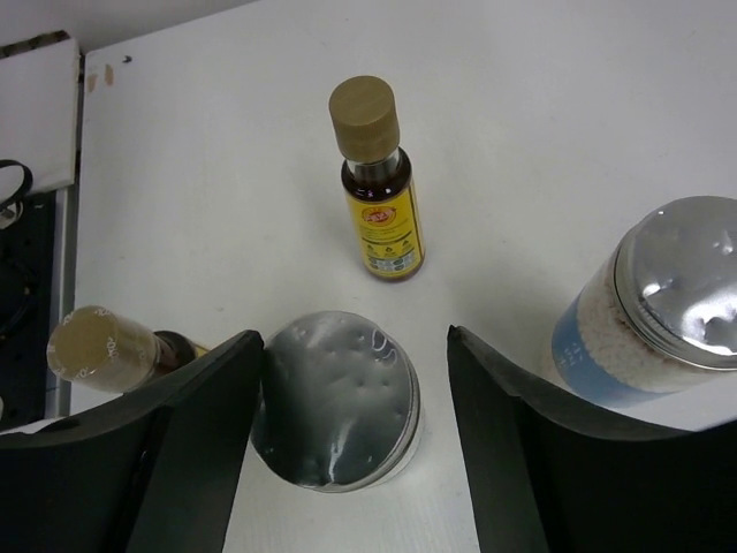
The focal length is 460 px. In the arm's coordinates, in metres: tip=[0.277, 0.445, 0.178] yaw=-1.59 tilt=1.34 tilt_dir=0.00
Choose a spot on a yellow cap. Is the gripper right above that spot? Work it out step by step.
Yellow cap: pixel (362, 106)
Where the gripper would land: (354, 338)
Gap right in the image: about 0.003 m
Gap up in the image: about 0.097 m
Image right, in the arm's axes = (cos(yaw), sin(yaw)) = (cos(-1.59), sin(-1.59)) = (-0.019, -1.000)
Image up, in the arm's axes = (-sin(yaw), cos(yaw)) = (1.000, -0.019)
Move = gap right * image right + gap up * image up = 0.003 * (-0.019, -1.000) + 0.097 * (1.000, -0.019) = (0.097, -0.005) m
Target = tip + move = (0.277, 0.445) + (0.097, -0.005) = (0.374, 0.440) m
Length of the move = sqrt(0.097^2 + (-0.005)^2) = 0.097 m
Lined up (within 0.02 m)? 0.097 >= 0.02, so no
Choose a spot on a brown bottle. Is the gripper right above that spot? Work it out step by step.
Brown bottle: pixel (377, 167)
Where the gripper would land: (354, 338)
Gap right in the image: about 0.006 m
Gap up in the image: about 0.091 m
Image right, in the arm's axes = (cos(yaw), sin(yaw)) = (cos(-1.59), sin(-1.59)) = (-0.019, -1.000)
Image up, in the arm's axes = (-sin(yaw), cos(yaw)) = (1.000, -0.019)
Move = gap right * image right + gap up * image up = 0.006 * (-0.019, -1.000) + 0.091 * (1.000, -0.019) = (0.091, -0.008) m
Target = tip + move = (0.277, 0.445) + (0.091, -0.008) = (0.368, 0.437) m
Length of the move = sqrt(0.091^2 + (-0.008)^2) = 0.091 m
Lined up (within 0.02 m)? 0.091 >= 0.02, so no
